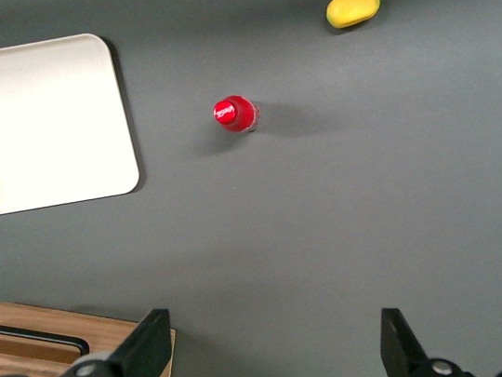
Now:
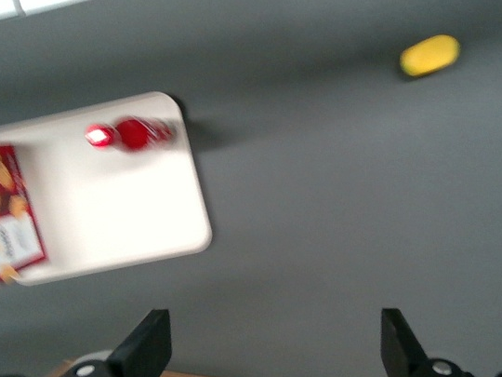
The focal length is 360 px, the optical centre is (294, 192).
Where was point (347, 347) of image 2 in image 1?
[274, 293]
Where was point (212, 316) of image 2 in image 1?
[143, 261]
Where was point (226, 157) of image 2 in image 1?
[157, 103]
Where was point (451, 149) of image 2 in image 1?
[375, 101]
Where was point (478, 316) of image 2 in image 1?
[399, 265]
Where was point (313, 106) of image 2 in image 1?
[243, 55]
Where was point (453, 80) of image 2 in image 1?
[377, 34]
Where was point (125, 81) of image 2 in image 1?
[55, 22]
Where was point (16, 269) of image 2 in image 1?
out of view
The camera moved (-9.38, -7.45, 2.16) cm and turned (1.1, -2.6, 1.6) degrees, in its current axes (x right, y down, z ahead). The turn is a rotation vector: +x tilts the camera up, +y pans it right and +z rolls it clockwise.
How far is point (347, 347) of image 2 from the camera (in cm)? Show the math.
Match in image 1: (274, 293)
Lens distortion: small
Corrected for the turn = (274, 293) rotated by (-1.1, 2.6, -1.6) degrees = (293, 301)
Disparity in x = 293 - 347 = -54 px
Pixels from centre = 293 - 294 = -1 px
Depth = (focal length * move right - pixels from centre * move ahead) / disparity = (360 * (-9.38) - (-1) * 2.16) / (-54) = (-3376.8 - (-2.16)) / (-54) = -3374.64 / (-54) = 62.5 cm
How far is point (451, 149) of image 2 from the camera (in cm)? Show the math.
Match in image 1: (375, 101)
Lens distortion: small
Corrected for the turn = (375, 101) rotated by (-1.1, 2.6, -1.6) degrees = (389, 105)
Disparity in x = 389 - 451 = -62 px
Pixels from centre = 389 - 294 = 95 px
Depth = (focal length * move right - pixels from centre * move ahead) / disparity = (360 * (-9.38) - 95 * 2.16) / (-62) = (-3376.8 - 205.2) / (-62) = -3582 / (-62) = 57.8 cm
